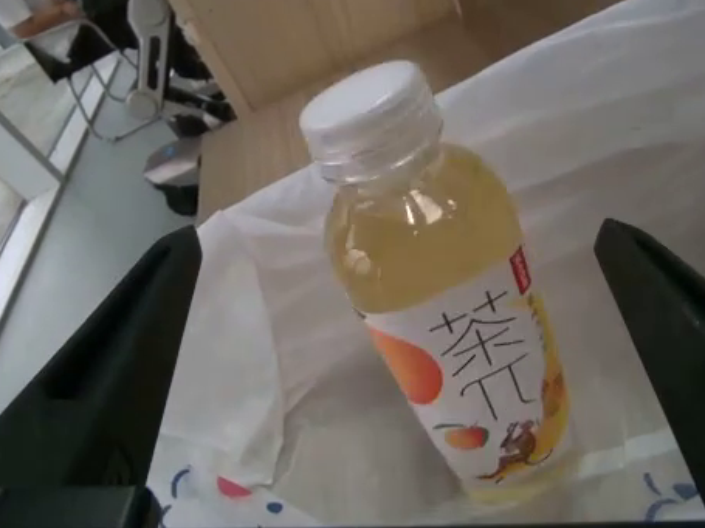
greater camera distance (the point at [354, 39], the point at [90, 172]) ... the point at [90, 172]
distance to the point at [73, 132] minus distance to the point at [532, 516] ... 100.2 inches
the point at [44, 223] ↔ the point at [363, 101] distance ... 103.2 inches
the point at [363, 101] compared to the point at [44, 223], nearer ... the point at [363, 101]
